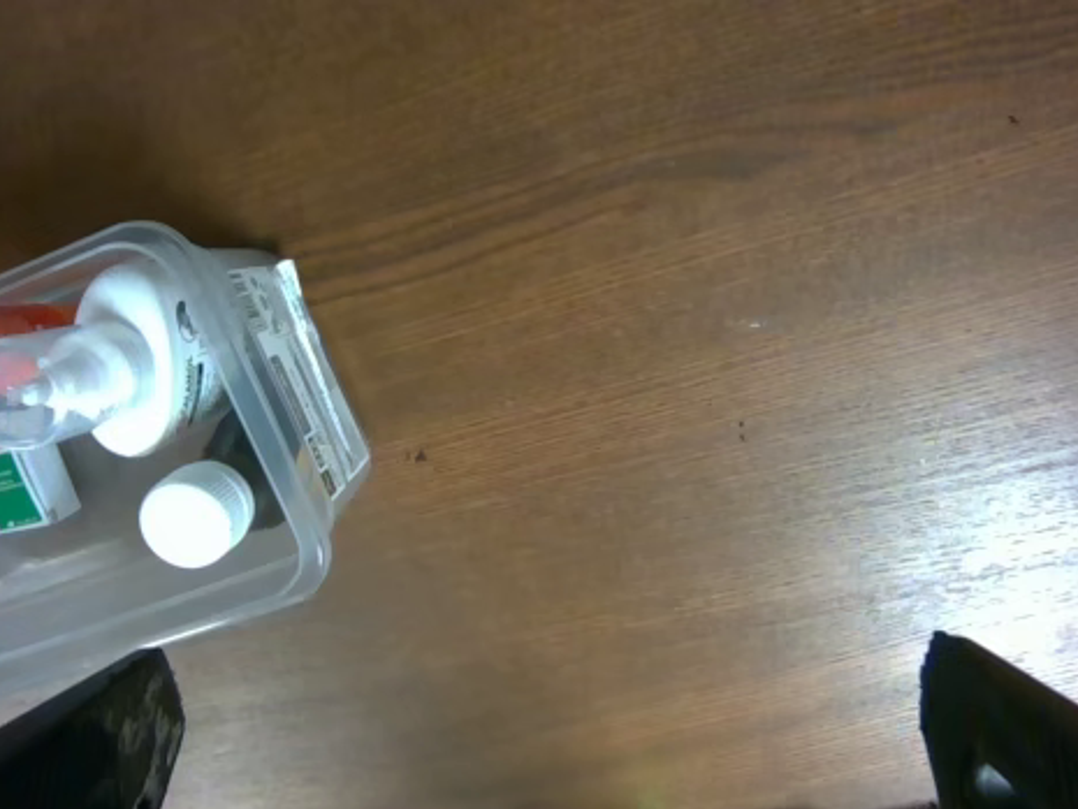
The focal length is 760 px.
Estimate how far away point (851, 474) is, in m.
0.322
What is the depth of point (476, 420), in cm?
33.4
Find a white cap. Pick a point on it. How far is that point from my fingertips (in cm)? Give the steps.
Where the fingertips would meet: at (517, 690), depth ≈ 9.5 cm
White cap: at (198, 501), depth ≈ 22.9 cm
Forward = object depth - fingertip depth = 22.9 - 9.5 = 13.4 cm
Right of the fingertips ≈ -9.8 cm
Down from the fingertips ≈ -0.8 cm
Total distance = sqrt(forward^2 + right^2 + down^2) = sqrt(13.4^2 + (-9.8)^2 + (-0.8)^2) = 16.6 cm
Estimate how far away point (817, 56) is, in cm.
28.4
